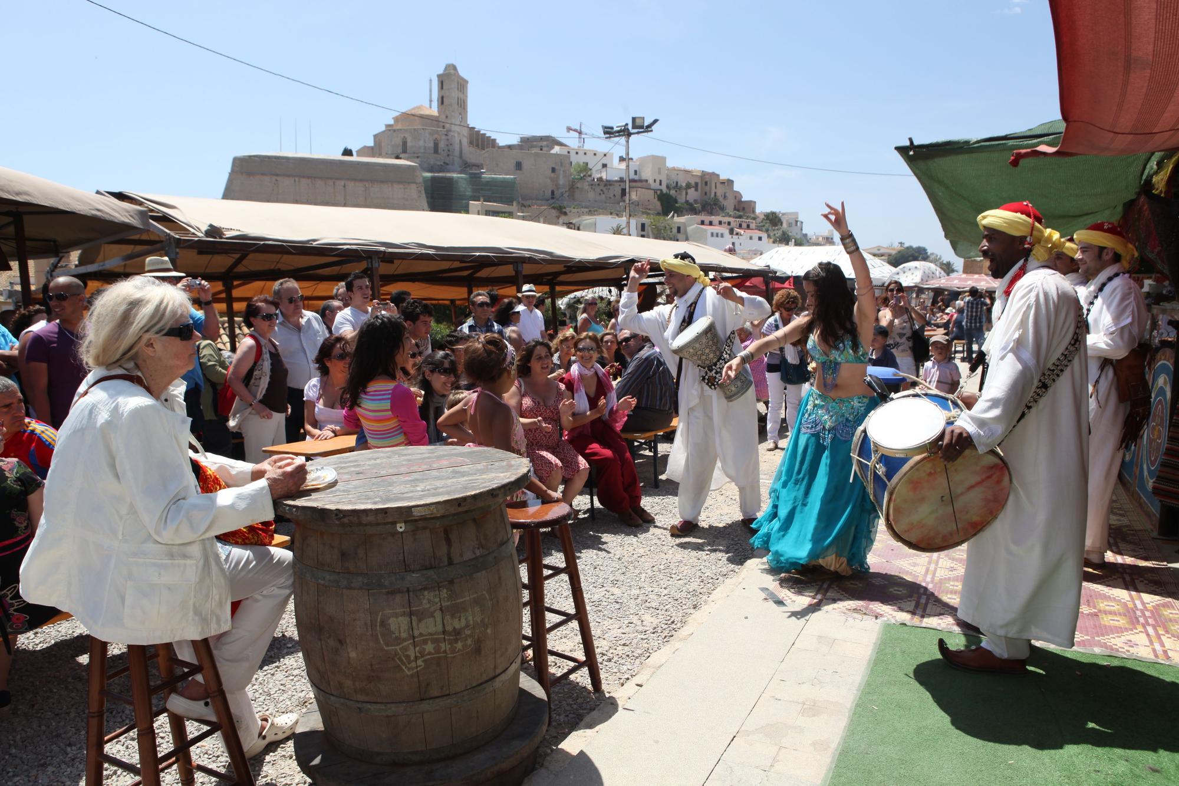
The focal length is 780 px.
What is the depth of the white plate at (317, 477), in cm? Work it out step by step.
Edge pixels: (306, 477), (338, 477)
True span ≈ 10.2 cm
Span in the image = 338 − 306 = 32 px
Distance = focal length × true span / span in the image = 780 × 10.2 / 32 = 248.6 cm
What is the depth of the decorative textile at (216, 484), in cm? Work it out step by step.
Edge pixels: (190, 462), (275, 534)
True span ≈ 37.9 cm
Span in the image = √((275 − 190)² + (534 − 462)²) = 111 px
Distance = focal length × true span / span in the image = 780 × 37.9 / 111 = 266.3 cm
